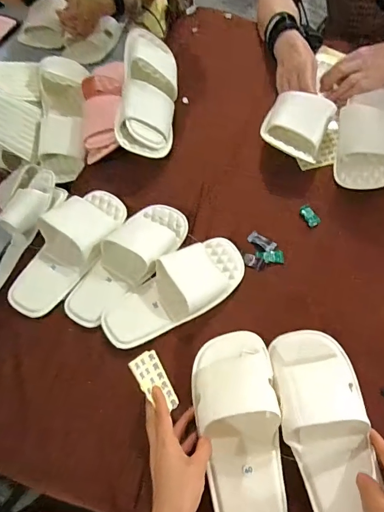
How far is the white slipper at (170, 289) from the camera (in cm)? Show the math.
Edges: (101, 327), (241, 256)
True size parallel to the image plane ≈ 24.3 cm
Size in pixels = √((241 - 101)² + (327 - 256)²) = 157 px
Focal length ≈ 380 px
Depth = focal length × true size / size in pixels = 380 × 24.3 / 157 = 58.8 cm
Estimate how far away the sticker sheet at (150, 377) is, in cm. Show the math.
Edges: (139, 355), (170, 412)
True size parallel to the image plane ≈ 8.6 cm
Size in pixels = √((170 - 139)² + (412 - 355)²) = 65 px
Depth = focal length × true size / size in pixels = 380 × 8.6 / 65 = 50.3 cm
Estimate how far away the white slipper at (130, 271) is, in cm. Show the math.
Edges: (69, 318), (177, 210)
True size parallel to the image plane ≈ 24.5 cm
Size in pixels = √((177 - 69)² + (318 - 210)²) = 153 px
Depth = focal length × true size / size in pixels = 380 × 24.5 / 153 = 60.8 cm
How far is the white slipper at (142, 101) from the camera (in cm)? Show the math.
Edges: (155, 35), (141, 156)
True size parallel to the image plane ≈ 22.3 cm
Size in pixels = √((155 - 141)² + (156 - 35)²) = 122 px
Depth = focal length × true size / size in pixels = 380 × 22.3 / 122 = 69.5 cm
